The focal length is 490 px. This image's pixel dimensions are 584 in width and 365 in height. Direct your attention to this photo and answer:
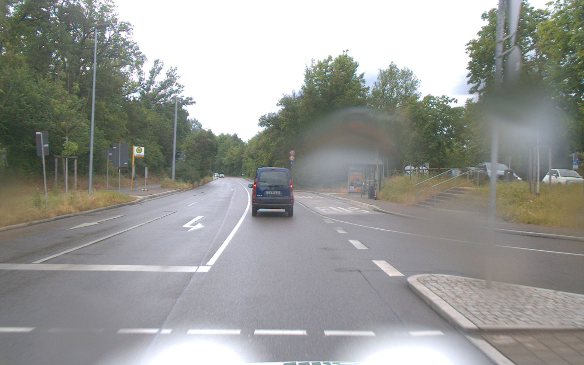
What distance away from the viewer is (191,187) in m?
52.3

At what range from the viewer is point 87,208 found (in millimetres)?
19269

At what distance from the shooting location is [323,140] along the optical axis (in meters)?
55.9

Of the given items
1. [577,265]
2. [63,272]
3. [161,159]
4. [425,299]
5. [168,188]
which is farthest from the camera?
[161,159]

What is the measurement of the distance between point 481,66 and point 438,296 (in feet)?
85.8

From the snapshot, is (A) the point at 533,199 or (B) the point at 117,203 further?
(B) the point at 117,203

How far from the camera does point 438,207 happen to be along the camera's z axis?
22.5 meters

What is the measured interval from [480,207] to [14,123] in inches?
928

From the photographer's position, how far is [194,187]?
5492 centimetres

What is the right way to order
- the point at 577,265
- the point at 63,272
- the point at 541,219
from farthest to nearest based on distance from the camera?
the point at 541,219, the point at 577,265, the point at 63,272

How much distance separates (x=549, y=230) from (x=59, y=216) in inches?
598

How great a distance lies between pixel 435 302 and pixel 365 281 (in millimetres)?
1412

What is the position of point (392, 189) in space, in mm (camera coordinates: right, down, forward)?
(6178, 620, 31830)

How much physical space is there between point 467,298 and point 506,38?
321 centimetres

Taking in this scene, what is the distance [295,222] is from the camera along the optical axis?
637 inches

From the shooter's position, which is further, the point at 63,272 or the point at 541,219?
the point at 541,219

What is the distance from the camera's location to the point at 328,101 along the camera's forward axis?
5879 cm

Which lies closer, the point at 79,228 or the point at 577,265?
the point at 577,265

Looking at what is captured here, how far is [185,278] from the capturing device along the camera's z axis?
7315mm

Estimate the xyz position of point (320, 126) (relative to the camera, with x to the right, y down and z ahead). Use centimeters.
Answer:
(280, -609, 5876)

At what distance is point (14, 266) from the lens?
8.10 m

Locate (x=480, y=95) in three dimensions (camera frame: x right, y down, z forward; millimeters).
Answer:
(11097, -4805, 29645)

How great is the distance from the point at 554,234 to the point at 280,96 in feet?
157
